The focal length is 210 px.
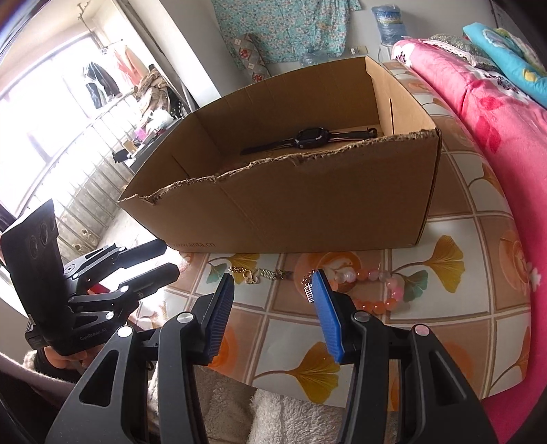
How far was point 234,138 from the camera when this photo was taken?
36.1 cm

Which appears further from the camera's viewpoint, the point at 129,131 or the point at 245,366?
the point at 129,131

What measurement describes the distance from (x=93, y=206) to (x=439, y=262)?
107.02 inches

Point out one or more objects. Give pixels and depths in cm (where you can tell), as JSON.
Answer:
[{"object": "pink bed", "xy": [497, 119]}, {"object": "black watch", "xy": [308, 138], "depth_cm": 29.2}, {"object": "pink bead bracelet", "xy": [377, 291]}, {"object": "thin gold chain", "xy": [260, 274]}, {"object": "open cardboard box", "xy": [308, 212], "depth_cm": 14.8}]

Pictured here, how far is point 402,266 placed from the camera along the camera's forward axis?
153 millimetres

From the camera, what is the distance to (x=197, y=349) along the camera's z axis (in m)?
0.064

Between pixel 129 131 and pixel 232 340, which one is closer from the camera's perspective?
pixel 232 340

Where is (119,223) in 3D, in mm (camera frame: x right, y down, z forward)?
(-1564, 10, 1742)

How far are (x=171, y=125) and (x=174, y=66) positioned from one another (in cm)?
64.2

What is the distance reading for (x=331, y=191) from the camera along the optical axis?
0.126 meters

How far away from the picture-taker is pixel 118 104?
180.1 cm

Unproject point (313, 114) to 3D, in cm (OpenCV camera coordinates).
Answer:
(6.2, -16.6, 29.4)

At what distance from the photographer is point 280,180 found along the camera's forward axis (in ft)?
0.413

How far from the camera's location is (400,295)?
0.135 m

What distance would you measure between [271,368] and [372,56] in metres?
2.288

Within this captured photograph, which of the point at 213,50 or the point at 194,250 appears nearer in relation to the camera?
the point at 194,250

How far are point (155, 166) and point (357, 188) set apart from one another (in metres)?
0.261

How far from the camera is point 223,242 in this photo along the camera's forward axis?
0.219 m
